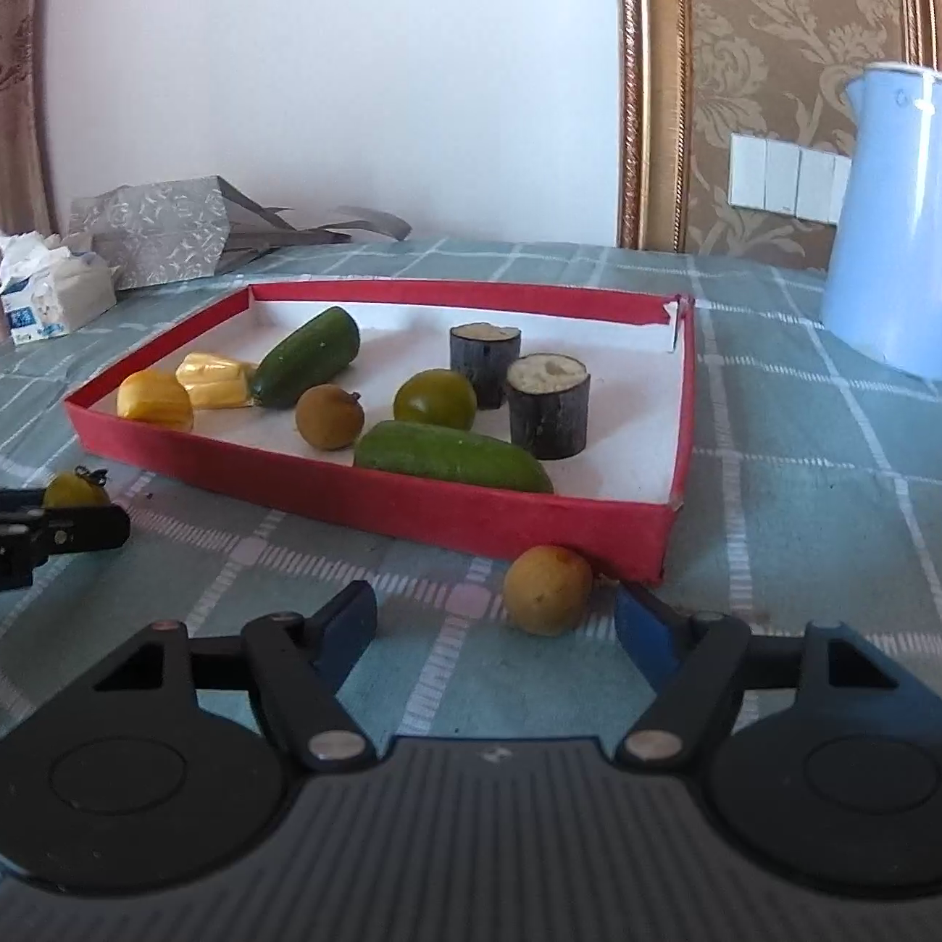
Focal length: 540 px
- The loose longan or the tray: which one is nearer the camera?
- the loose longan
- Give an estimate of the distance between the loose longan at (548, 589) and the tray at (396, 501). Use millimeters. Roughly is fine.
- 60 mm
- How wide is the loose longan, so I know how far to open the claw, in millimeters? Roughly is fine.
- 26 mm
